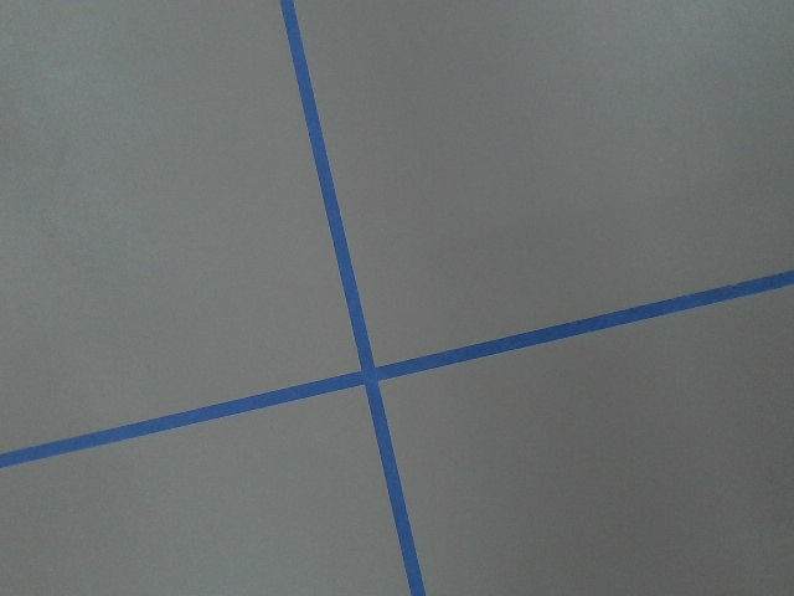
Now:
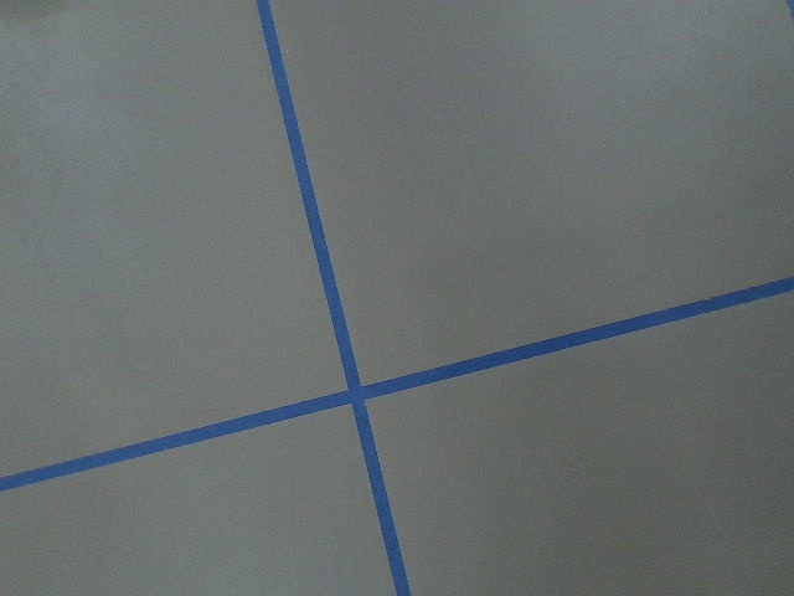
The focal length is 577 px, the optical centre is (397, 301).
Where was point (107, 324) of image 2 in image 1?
[111, 298]
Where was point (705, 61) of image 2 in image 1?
[737, 38]
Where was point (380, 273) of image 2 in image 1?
[396, 251]
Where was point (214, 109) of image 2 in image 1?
[226, 77]
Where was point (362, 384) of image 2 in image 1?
[376, 365]
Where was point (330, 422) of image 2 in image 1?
[342, 403]
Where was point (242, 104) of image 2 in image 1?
[256, 73]
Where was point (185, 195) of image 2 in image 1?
[195, 166]
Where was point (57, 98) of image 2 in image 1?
[63, 63]
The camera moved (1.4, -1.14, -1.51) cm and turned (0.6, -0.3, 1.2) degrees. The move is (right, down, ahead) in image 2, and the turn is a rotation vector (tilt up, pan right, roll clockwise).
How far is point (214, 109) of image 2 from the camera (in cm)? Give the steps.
Match in image 1: (226, 77)
Lens distortion: small
Corrected for the turn = (226, 77) rotated by (-0.6, 0.3, -1.2) degrees = (225, 88)
Shift in y = 88 − 109 = -21 px
Pixels from centre = 88 − 301 = -213 px
Depth = (focal length × move down − pixels from centre × move ahead) / shift = (577 × (-1.14) − (-213) × (-1.51)) / (-21) = (-657.78 − 321.63) / (-21) = -979.41 / (-21) = 46.6 cm
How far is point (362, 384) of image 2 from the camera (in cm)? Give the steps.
Match in image 1: (376, 365)
Lens distortion: small
Corrected for the turn = (376, 365) rotated by (-0.6, 0.3, -1.2) degrees = (380, 372)
Shift in x = 380 − 362 = 18 px
Pixels from centre = 380 − 397 = -17 px
Depth = (focal length × move right − pixels from centre × move ahead) / shift = (577 × 1.4 − (-17) × (-1.51)) / 18 = (807.8 − 25.67) / 18 = 782.13 / 18 = 43.5 cm
